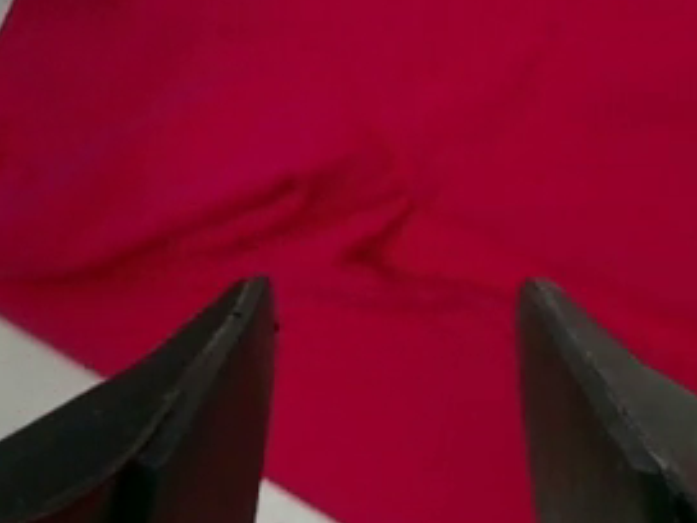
Operator: please estimate depth for the spot at (193, 98)
(Unit: cm)
Robot: It's 41 centimeters away.
Operator: depth of the spot at (552, 119)
(Unit: cm)
Robot: 35 centimeters from the camera.
Operator: Quick one: depth of the spot at (90, 139)? (Unit: cm)
Robot: It's 43 centimeters away.
Operator: Depth estimate for the spot at (219, 175), please. (Unit: cm)
Robot: 40 centimeters from the camera.
Operator: Find the depth of the spot at (552, 419). (Unit: cm)
Robot: That's 11 centimeters.
Operator: What's the camera depth reading for the spot at (493, 96)? (Unit: cm)
Robot: Depth: 36 centimeters.
